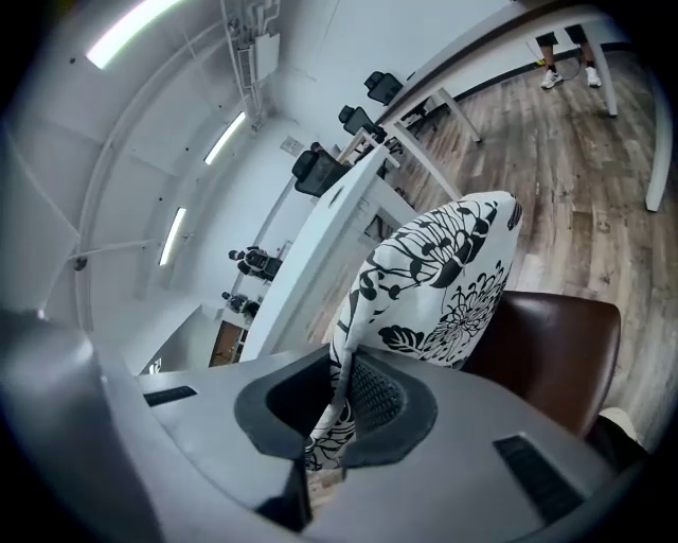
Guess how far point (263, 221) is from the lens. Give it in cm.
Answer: 400.9 centimetres.
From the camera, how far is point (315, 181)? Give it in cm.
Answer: 155.6 centimetres.
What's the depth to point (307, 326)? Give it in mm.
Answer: 340 millimetres.
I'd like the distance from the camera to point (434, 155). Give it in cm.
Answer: 139.8 centimetres.
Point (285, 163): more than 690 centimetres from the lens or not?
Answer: No.
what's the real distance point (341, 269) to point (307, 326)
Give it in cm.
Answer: 14.6 centimetres.
